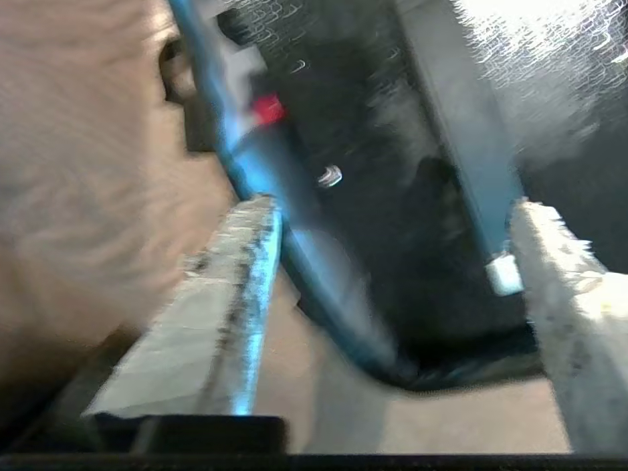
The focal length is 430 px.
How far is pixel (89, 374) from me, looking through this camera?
40.9 centimeters
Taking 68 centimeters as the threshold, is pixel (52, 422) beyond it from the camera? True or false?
false
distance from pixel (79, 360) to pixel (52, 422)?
15.5 centimeters
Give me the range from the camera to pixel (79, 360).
52.0 centimeters
